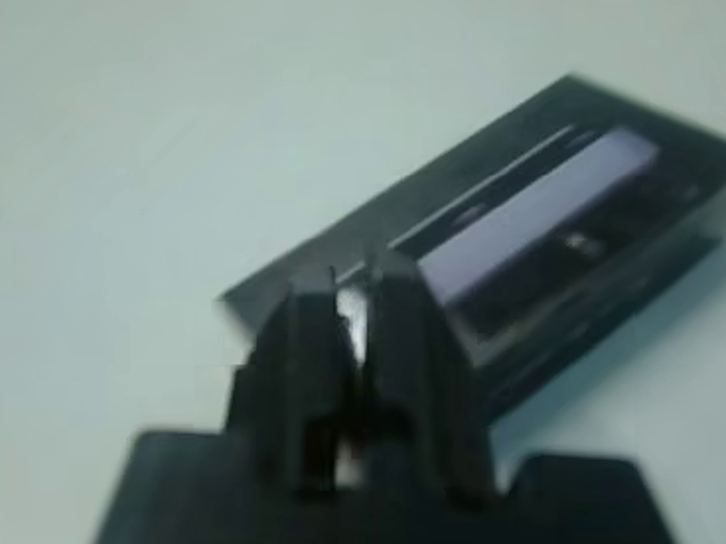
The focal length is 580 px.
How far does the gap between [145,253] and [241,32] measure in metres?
0.121

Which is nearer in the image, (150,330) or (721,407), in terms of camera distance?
(721,407)

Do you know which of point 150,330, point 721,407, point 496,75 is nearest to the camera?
point 721,407

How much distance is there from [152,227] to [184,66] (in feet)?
0.297

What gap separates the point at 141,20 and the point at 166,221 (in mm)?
137

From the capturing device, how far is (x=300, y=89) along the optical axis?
0.222 metres

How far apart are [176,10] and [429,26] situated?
0.391ft

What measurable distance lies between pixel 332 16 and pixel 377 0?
0.020 m

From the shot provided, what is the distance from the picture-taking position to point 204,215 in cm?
18.6

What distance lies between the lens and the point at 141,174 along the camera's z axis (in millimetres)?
204

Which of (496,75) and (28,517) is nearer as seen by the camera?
(28,517)

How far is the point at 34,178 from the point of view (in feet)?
0.693

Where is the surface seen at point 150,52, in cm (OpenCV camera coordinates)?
(-8.9, -9.2, 25.5)

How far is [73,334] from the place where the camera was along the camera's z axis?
162 mm

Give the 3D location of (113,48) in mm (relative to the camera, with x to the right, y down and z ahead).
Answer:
(-108, -96, 263)

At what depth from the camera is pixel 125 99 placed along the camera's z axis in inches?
9.25

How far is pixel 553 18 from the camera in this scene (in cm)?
22.8

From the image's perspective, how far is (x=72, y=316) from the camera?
6.55 inches

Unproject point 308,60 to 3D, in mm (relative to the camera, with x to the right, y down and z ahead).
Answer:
(-21, -81, 233)

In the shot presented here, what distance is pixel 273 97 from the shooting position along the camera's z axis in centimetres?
22.1

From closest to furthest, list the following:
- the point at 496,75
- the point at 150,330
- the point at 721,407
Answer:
the point at 721,407, the point at 150,330, the point at 496,75

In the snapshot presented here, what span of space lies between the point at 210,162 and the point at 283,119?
30 millimetres
